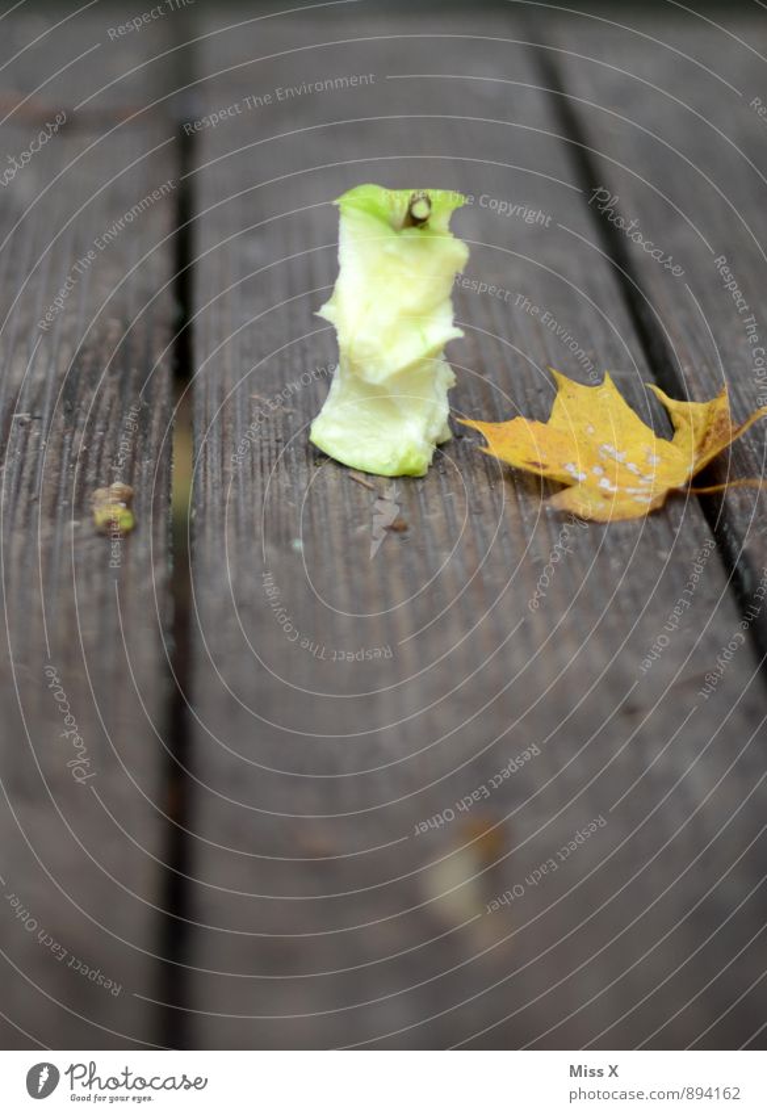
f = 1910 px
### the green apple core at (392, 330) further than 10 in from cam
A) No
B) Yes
B)

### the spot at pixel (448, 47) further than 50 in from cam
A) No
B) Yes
A)

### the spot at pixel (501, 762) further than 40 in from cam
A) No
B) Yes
A)

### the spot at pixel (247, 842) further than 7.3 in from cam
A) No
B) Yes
B)

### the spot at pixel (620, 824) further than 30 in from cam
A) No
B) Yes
A)

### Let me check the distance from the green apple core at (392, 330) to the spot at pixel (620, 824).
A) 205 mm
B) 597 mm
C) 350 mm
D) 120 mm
D)

